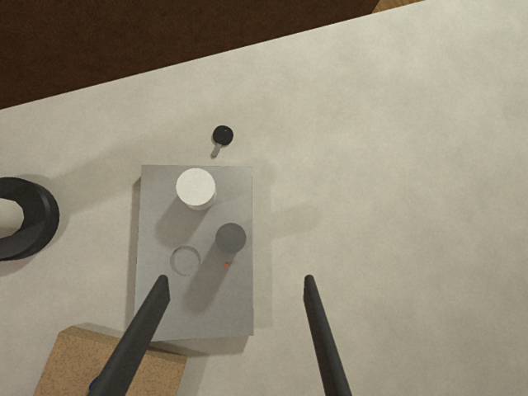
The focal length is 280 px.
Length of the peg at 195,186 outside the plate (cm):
4 cm
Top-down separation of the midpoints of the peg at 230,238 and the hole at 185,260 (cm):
5 cm
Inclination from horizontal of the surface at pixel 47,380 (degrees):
0°
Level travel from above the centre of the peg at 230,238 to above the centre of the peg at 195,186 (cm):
6 cm
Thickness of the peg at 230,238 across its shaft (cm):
3 cm
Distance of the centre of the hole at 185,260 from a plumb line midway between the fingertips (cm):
5 cm
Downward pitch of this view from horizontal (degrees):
78°
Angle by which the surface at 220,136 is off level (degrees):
0°
